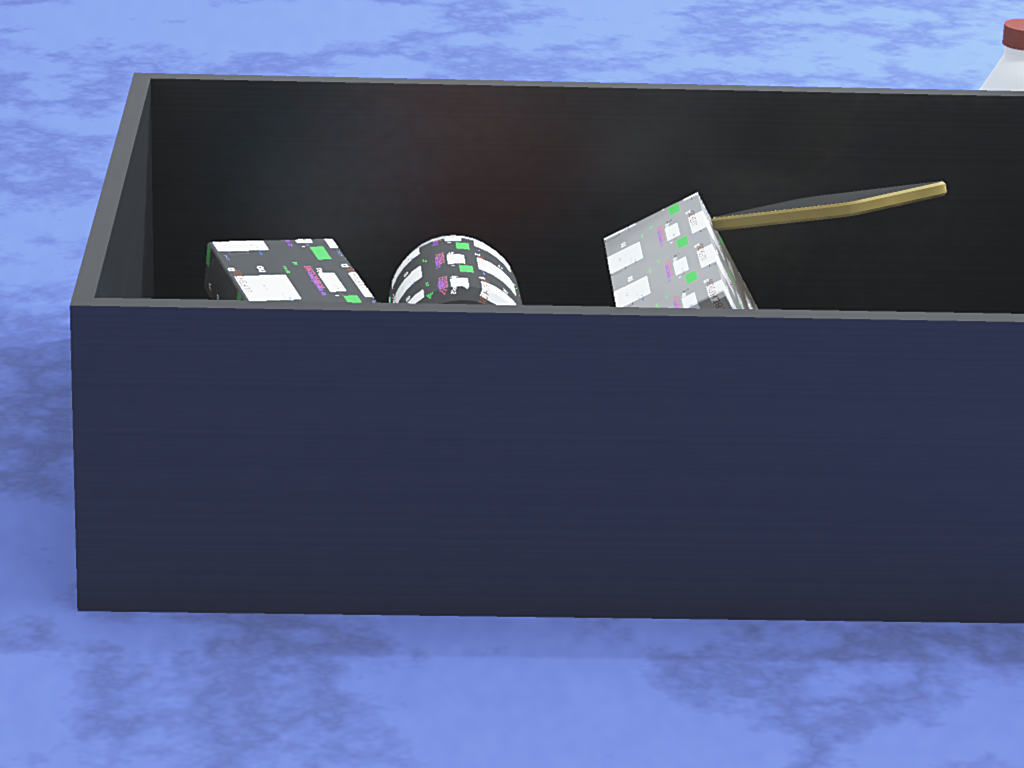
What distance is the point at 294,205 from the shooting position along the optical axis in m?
1.913

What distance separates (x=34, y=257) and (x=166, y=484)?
21.54 inches

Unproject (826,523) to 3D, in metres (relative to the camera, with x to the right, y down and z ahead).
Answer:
(0.163, 0.072, 1.579)

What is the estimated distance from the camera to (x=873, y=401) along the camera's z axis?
1554mm

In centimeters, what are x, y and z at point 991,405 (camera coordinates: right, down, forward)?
(24.4, 1.1, 155.7)

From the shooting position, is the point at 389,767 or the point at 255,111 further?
the point at 255,111

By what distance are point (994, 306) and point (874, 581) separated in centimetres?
41.1

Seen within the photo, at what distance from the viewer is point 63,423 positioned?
1809 mm

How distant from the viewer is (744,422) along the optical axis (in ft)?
5.105

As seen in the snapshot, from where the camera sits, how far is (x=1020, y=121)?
1908 millimetres

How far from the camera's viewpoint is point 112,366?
1532 mm

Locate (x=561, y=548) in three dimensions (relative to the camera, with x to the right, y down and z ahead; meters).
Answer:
(0.026, 0.085, 1.580)

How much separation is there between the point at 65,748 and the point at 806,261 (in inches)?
26.71

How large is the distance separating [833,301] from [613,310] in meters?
0.442

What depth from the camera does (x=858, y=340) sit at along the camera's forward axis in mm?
1541

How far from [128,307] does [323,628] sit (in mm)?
197

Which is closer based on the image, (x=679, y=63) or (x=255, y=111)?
(x=255, y=111)

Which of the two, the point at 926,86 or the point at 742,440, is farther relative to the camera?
the point at 926,86

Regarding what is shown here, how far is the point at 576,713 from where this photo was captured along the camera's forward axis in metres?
1.499

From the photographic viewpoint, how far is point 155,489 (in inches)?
61.38

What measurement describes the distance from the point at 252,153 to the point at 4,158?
1.375ft

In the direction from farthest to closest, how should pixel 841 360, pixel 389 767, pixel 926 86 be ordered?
pixel 926 86
pixel 841 360
pixel 389 767

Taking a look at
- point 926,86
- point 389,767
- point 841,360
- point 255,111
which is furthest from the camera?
point 926,86
